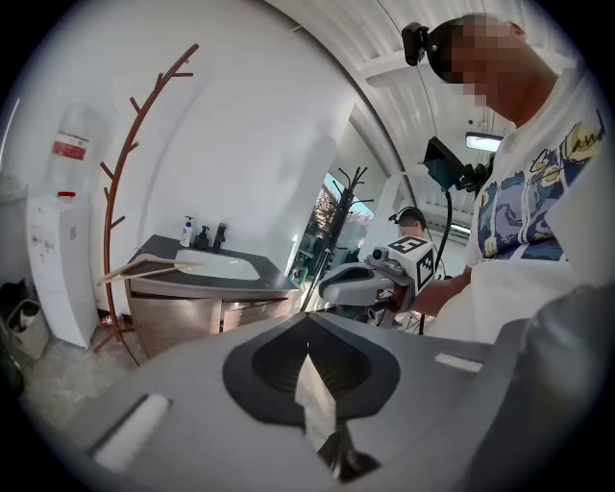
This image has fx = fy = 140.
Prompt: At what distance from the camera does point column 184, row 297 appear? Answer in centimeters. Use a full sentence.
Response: Point column 184, row 297 is at a depth of 44 cm.

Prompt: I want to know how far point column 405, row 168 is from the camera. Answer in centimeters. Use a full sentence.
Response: The depth of point column 405, row 168 is 197 cm.

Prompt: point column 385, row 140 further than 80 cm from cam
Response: yep

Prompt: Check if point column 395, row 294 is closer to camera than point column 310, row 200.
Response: yep

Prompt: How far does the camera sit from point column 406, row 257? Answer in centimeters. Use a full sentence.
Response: Point column 406, row 257 appears at a camera distance of 19 cm.

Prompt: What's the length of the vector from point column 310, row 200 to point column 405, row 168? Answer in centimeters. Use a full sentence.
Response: From point column 310, row 200 to point column 405, row 168 it is 196 cm.

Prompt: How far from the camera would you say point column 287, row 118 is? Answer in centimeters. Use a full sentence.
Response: The z-distance from the camera to point column 287, row 118 is 86 cm.

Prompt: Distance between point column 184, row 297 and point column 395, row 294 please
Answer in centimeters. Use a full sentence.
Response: Measured point to point, point column 184, row 297 and point column 395, row 294 are 66 cm apart.

